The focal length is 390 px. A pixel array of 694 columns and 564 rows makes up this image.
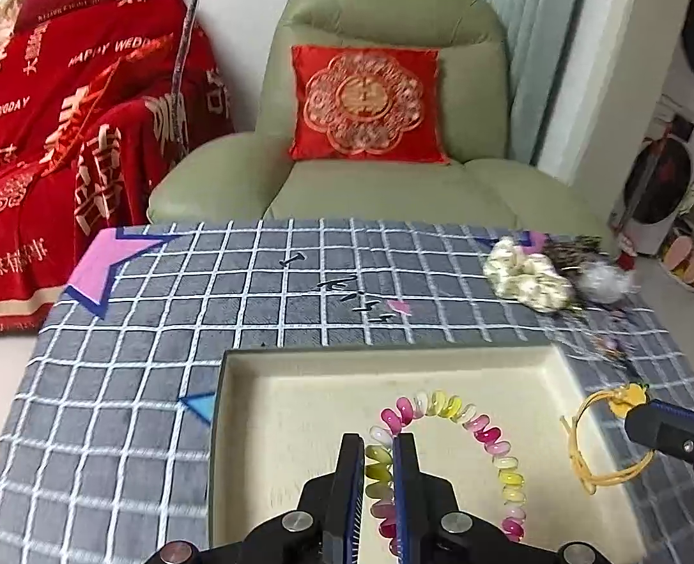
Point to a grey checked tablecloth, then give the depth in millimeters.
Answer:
[119, 430], 254 millimeters

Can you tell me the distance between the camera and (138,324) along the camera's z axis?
343 millimetres

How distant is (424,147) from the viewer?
0.98 metres

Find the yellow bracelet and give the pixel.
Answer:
(598,451)

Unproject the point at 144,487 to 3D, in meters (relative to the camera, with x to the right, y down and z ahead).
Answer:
(-0.146, 0.136, 0.222)

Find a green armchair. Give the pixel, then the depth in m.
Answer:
(386, 191), 0.841 m

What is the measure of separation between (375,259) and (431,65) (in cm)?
85.3

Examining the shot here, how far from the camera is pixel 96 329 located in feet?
1.09

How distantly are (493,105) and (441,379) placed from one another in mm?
1098

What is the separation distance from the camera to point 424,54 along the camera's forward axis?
39.54 inches

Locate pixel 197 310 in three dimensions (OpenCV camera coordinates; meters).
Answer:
(-0.144, 0.024, 0.362)

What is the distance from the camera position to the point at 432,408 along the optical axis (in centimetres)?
14.0

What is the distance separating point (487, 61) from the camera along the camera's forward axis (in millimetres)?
1079

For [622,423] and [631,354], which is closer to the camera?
[622,423]

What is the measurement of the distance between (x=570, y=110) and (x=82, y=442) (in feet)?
4.67

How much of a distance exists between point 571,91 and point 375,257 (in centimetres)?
110.4

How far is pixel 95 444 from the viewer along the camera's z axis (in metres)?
0.24

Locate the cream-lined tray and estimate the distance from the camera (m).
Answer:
(280, 392), 0.294 m

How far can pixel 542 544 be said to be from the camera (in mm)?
203

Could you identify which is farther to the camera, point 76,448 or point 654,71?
point 654,71

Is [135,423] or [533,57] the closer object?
[135,423]
